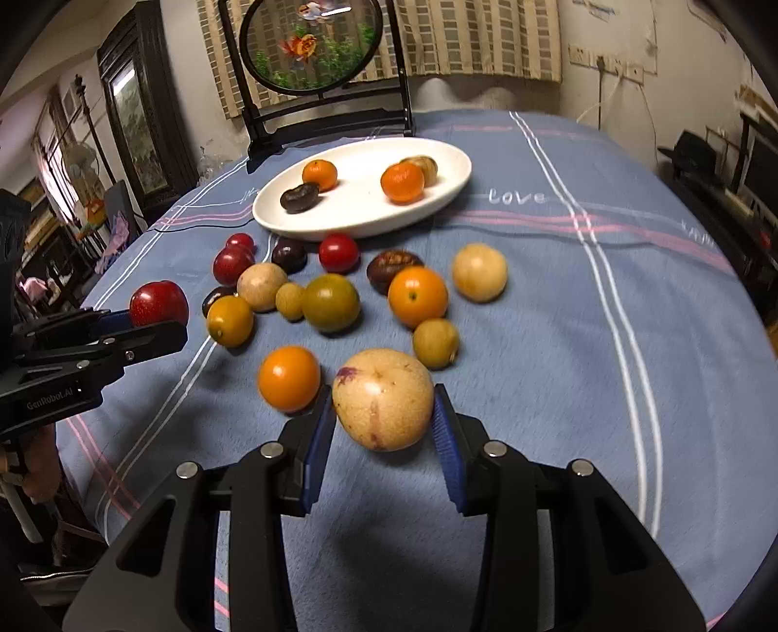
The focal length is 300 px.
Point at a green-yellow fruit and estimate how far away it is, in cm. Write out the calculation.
Pixel: (436, 339)
Endpoints: (435, 318), (435, 369)
Span in the image = 369 - 318 = 51 px
Physical span: about 2.8 cm
Depth = focal length * physical span / span in the image = 300 * 2.8 / 51 = 16.5 cm
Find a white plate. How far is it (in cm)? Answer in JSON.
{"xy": [358, 209], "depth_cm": 30.6}
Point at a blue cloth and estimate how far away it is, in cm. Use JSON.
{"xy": [622, 334], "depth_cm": 15.6}
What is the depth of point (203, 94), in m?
1.007
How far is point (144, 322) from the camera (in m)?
0.128
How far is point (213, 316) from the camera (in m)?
0.187
